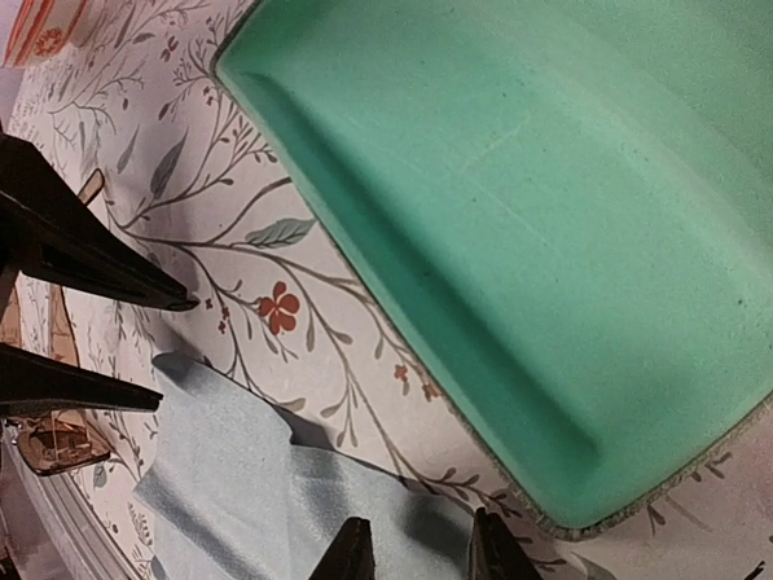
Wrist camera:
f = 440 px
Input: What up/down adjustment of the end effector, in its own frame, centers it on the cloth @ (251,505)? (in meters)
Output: 0.027 m down
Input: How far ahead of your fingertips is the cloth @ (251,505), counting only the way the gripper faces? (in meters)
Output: 0.027 m
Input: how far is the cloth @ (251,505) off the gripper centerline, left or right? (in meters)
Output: 0.056 m to the left
